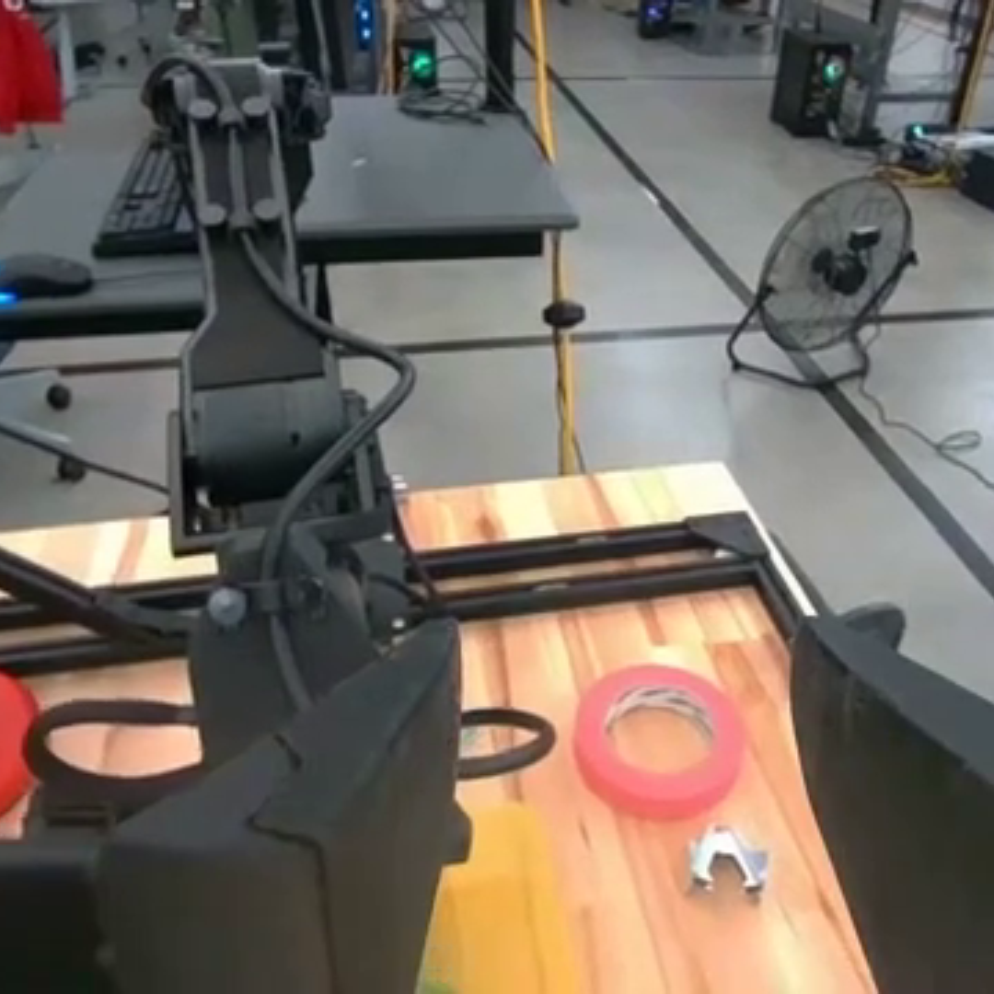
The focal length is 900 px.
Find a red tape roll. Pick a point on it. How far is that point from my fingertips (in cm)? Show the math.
Where the fingertips would meet: pixel (637, 656), depth ≈ 10.9 cm
Red tape roll: pixel (658, 796), depth ≈ 59.5 cm
Forward = object depth − fingertip depth = 59.5 − 10.9 = 48.6 cm
Right of the fingertips ≈ 6.2 cm
Down from the fingertips ≈ 17.6 cm
Straight-line distance = √(forward² + right² + down²) = √(48.6² + 6.2² + 17.6²) = 52.1 cm
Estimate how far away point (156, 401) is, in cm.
258.9
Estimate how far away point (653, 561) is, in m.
0.799
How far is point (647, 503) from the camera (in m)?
0.869
